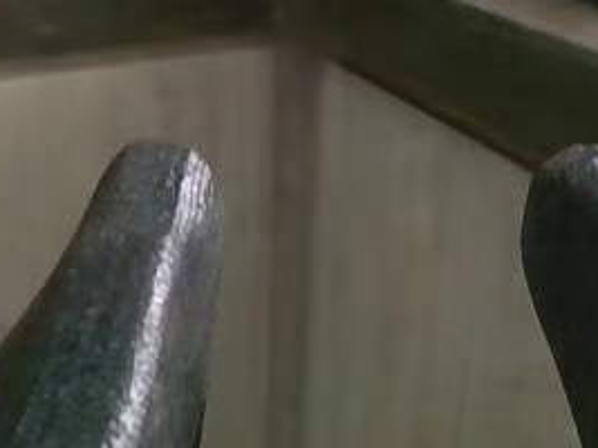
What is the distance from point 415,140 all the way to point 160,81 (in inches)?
8.15

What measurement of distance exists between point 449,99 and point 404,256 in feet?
0.559

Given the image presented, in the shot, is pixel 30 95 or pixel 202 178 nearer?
pixel 202 178

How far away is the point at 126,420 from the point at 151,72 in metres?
0.649

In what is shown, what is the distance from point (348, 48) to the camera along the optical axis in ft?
2.128

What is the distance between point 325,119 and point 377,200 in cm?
8.5

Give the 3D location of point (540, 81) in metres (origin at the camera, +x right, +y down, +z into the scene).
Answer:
(0.130, -0.077, 0.484)

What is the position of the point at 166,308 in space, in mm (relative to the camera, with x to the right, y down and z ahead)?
(-10, 6, 72)

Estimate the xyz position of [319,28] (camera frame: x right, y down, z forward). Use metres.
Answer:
(0.015, -0.149, 0.675)

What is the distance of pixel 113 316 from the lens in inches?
2.72

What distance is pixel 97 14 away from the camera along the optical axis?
0.648 metres

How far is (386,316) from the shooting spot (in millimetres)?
742

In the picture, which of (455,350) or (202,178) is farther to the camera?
(455,350)

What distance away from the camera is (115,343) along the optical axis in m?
0.067

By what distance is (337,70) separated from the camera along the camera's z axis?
0.700 meters

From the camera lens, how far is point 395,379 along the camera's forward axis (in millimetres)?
752

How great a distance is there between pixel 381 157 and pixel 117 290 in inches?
24.31

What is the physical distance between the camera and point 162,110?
0.710 m

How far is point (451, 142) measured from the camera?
59.4 centimetres

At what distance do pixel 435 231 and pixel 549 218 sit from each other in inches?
21.68
